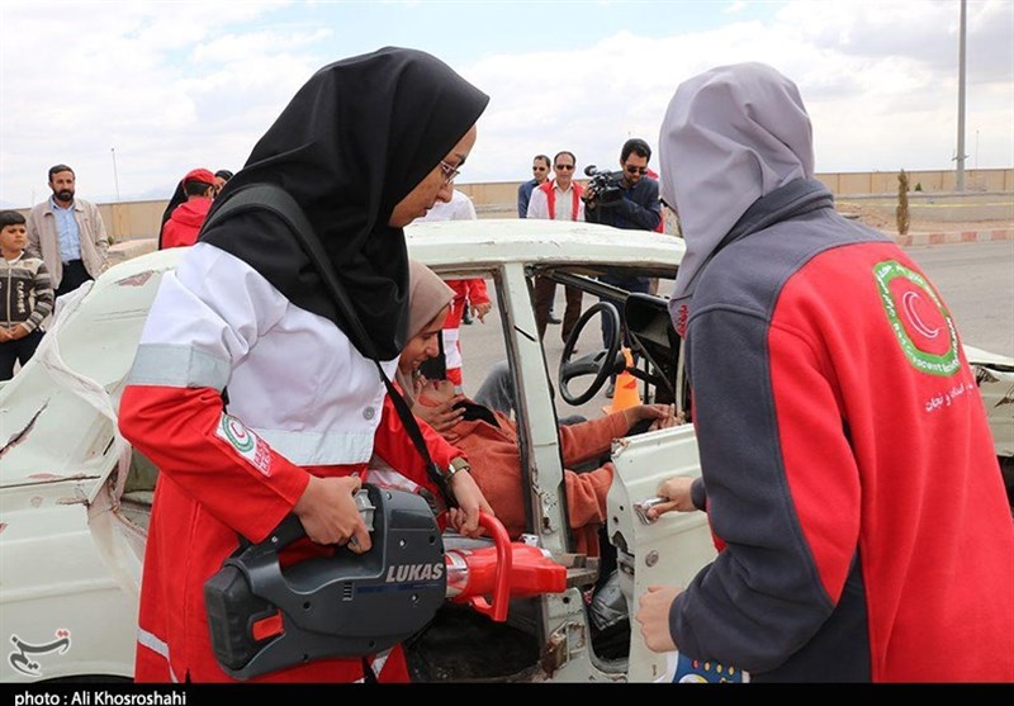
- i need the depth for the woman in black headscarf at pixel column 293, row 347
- 2.59 meters.
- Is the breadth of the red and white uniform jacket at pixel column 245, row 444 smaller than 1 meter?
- Yep.
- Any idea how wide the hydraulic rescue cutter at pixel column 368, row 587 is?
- 0.28 meters.
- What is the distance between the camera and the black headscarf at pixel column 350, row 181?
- 2.59 meters.
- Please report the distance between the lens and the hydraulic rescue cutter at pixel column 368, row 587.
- 2.61 meters.
